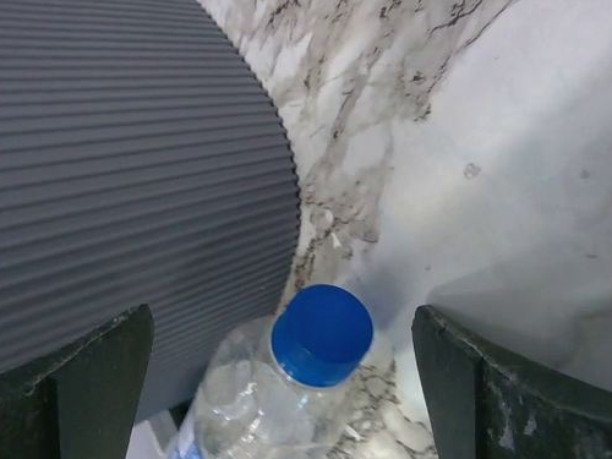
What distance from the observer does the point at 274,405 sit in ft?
0.601

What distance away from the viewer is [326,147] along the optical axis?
0.171 metres

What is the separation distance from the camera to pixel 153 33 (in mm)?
175

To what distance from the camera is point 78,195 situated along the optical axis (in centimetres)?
14.1

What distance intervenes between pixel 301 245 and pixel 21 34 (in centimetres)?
11.9

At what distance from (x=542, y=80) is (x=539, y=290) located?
0.049 metres

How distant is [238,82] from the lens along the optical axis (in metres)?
0.184

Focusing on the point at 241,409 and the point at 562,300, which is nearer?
the point at 562,300

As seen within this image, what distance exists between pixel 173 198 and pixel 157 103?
0.032 metres

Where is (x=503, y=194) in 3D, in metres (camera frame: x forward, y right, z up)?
(0.119, 0.049, 0.009)

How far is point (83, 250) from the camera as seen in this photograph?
0.469ft

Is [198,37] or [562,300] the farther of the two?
[198,37]

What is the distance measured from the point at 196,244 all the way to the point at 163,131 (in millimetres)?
39

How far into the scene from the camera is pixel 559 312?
114mm

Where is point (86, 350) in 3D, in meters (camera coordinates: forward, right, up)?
(0.107, -0.050, -0.028)

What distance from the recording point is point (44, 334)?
0.145 metres

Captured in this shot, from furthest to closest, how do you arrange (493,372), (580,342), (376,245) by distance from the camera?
(376,245), (580,342), (493,372)

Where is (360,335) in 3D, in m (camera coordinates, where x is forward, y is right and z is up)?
(0.149, 0.017, -0.034)

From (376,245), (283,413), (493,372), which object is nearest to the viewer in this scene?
(493,372)

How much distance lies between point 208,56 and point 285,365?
0.383 feet

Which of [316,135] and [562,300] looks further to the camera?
[316,135]

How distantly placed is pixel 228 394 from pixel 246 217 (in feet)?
0.246

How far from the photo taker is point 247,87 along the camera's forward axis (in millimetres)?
185
